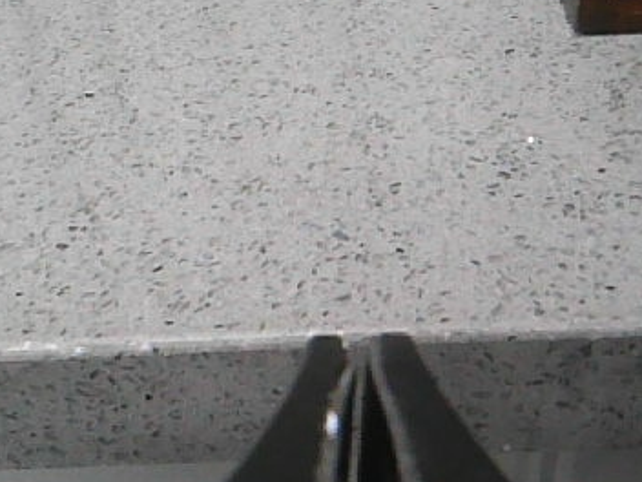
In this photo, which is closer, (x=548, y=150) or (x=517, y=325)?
(x=517, y=325)

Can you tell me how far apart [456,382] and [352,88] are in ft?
0.34

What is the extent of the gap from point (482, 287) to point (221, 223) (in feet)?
0.22

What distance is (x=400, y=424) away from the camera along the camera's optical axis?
0.09m

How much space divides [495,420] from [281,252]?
6.1 centimetres

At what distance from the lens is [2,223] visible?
0.769 feet

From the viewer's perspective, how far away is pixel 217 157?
9.66 inches

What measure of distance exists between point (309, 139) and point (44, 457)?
0.335 feet

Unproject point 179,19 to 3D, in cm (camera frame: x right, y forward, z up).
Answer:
(-5.0, 31.1, 7.8)

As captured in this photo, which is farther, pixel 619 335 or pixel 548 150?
pixel 548 150

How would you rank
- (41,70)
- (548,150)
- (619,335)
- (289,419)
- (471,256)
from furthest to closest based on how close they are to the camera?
(41,70) → (548,150) → (471,256) → (619,335) → (289,419)

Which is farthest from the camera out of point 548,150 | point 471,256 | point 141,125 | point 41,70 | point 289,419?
point 41,70

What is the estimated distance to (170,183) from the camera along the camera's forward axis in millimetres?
239

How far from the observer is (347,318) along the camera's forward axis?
7.71 inches

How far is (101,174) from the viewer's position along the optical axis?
0.25 meters

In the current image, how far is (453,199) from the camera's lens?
0.22 meters

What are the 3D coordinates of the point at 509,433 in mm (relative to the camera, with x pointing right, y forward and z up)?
(42, 204, -42)

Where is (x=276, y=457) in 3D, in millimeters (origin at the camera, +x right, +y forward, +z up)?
(-4, 85, -20)

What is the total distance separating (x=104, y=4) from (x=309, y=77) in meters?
0.10

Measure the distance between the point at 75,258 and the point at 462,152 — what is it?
101 mm

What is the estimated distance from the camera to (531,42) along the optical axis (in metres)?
0.27

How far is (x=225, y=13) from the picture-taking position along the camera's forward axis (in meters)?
0.31

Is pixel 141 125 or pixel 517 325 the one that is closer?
pixel 517 325
